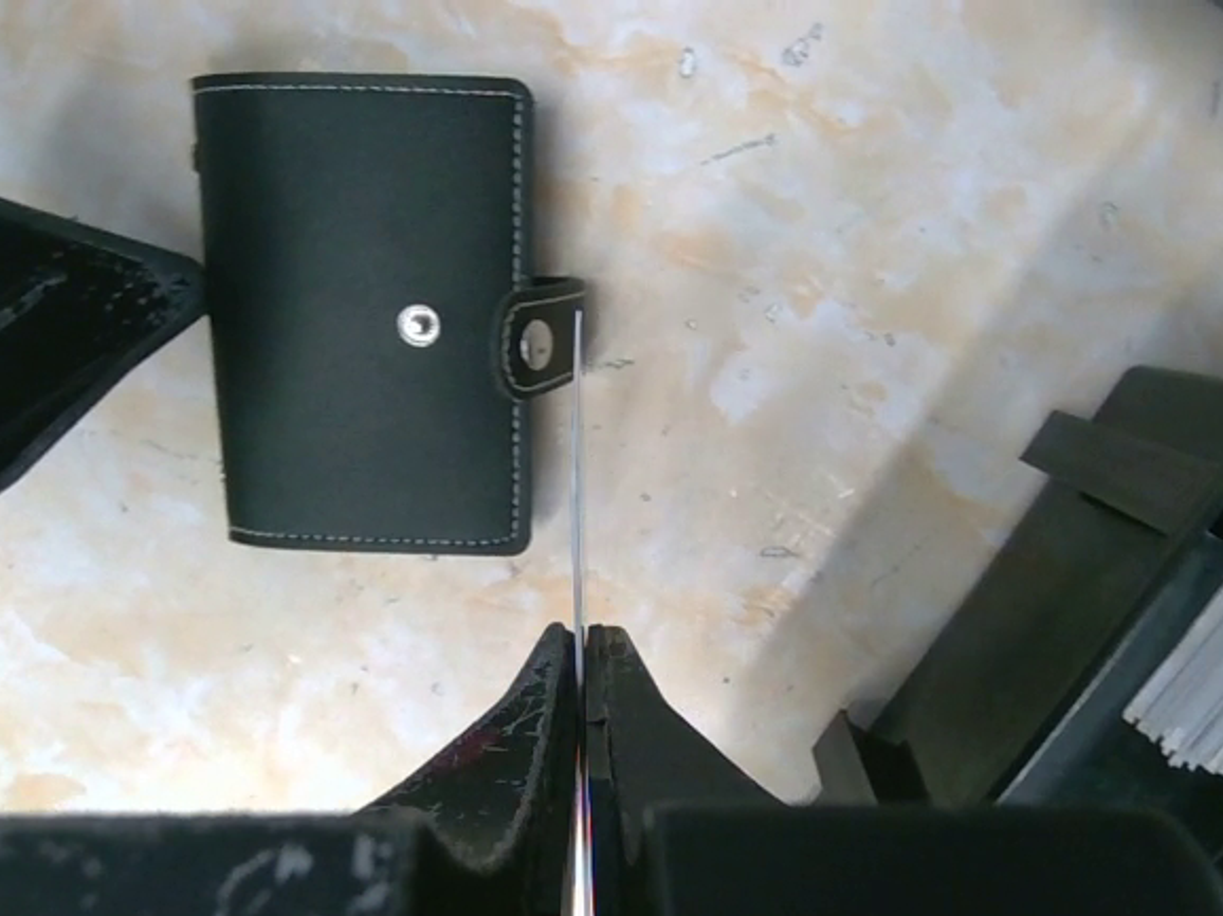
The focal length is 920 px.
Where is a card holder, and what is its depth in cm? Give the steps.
Pixel: (379, 297)
Opposite edges: (388, 77), (388, 551)
Size in the image = 551 - 77 = 474 px
True size ≈ 10.3 cm
Distance = focal length × true size / size in the image = 920 × 10.3 / 474 = 20.0 cm
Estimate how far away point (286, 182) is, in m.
0.196
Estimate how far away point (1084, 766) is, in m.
0.154
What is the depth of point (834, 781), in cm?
22.0
